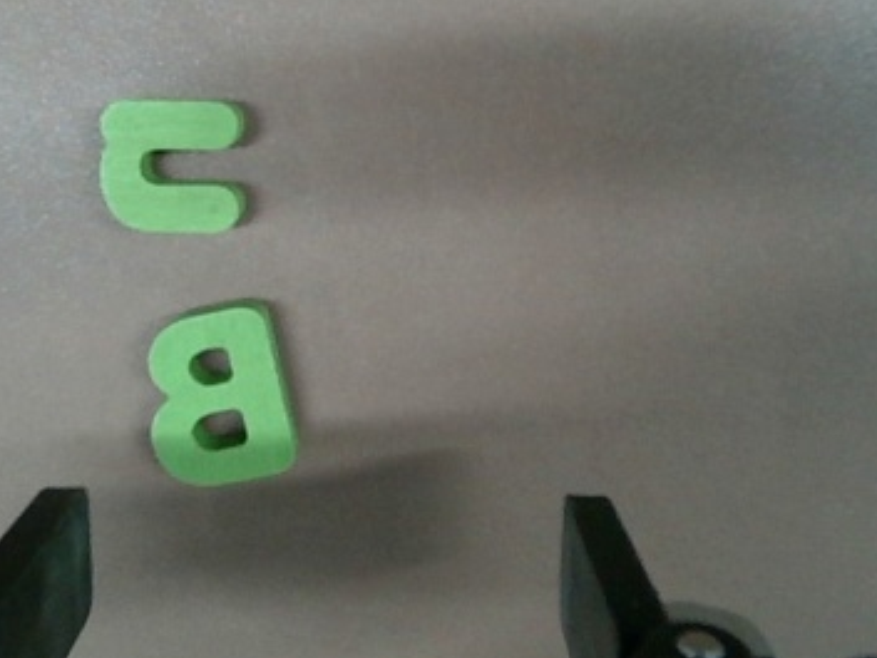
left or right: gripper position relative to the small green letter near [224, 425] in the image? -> Right.
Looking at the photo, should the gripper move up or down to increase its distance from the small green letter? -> Down.
